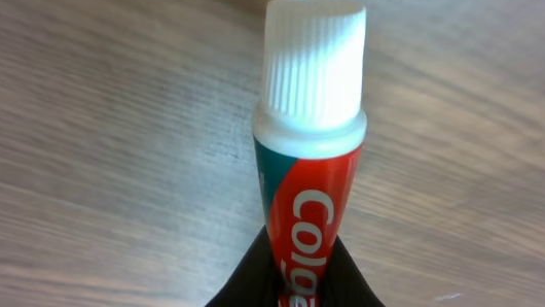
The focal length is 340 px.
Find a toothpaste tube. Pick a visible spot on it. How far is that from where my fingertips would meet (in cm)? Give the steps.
Where the fingertips would meet: at (292, 240), depth: about 9.5 cm
Toothpaste tube: at (310, 116), depth: about 5.8 cm
Forward = object depth - fingertip depth = 5.8 - 9.5 = -3.7 cm
Right of the fingertips: about 0.3 cm
Down from the fingertips: about -3.5 cm
Distance = sqrt(forward^2 + right^2 + down^2) = sqrt((-3.7)^2 + 0.3^2 + (-3.5)^2) = 5.1 cm
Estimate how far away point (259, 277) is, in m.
0.063
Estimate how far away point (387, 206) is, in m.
0.143
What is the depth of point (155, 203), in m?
0.140
